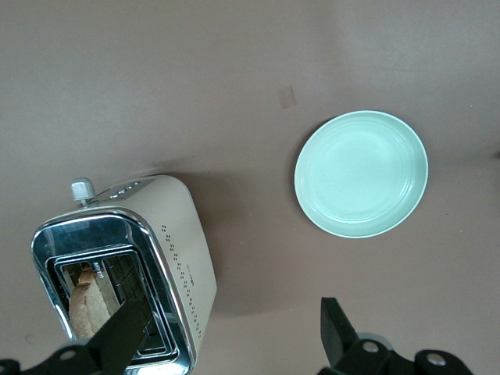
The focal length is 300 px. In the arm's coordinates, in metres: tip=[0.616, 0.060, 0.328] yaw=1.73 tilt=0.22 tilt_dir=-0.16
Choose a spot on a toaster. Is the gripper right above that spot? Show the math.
Toaster: at (136, 233)
Where the gripper would land: (260, 168)
Offset right in the image ≈ -0.127 m
Offset up in the image ≈ -0.030 m
Image right, in the arm's axes = (cos(yaw), sin(yaw)) = (cos(1.73), sin(1.73)) = (-0.159, 0.987)
Image up, in the arm's axes = (-sin(yaw), cos(yaw)) = (-0.987, -0.159)
Move = offset right × image right + offset up × image up = -0.127 × (-0.159, 0.987) + (-0.030) × (-0.987, -0.159) = (0.050, -0.121) m
Goal = tip + move = (0.616, 0.060) + (0.050, -0.121) = (0.666, -0.061) m
Length of the move = √(0.050² + (-0.121)²) = 0.131 m
Lined up (within 0.02 m)? 0.131 ≥ 0.02, so no
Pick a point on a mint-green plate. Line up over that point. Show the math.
Mint-green plate: at (362, 169)
Where the gripper would land: (260, 168)
Offset right in the image ≈ 0.160 m
Offset up in the image ≈ -0.002 m
Image right, in the arm's axes = (cos(yaw), sin(yaw)) = (cos(1.73), sin(1.73)) = (-0.159, 0.987)
Image up, in the arm's axes = (-sin(yaw), cos(yaw)) = (-0.987, -0.159)
Move = offset right × image right + offset up × image up = 0.160 × (-0.159, 0.987) + (-0.002) × (-0.987, -0.159) = (-0.023, 0.158) m
Goal = tip + move = (0.616, 0.060) + (-0.023, 0.158) = (0.593, 0.218) m
Length of the move = √((-0.023)² + 0.158²) = 0.160 m
Lined up before moving (within 0.02 m)? 0.160 ≥ 0.02, so no
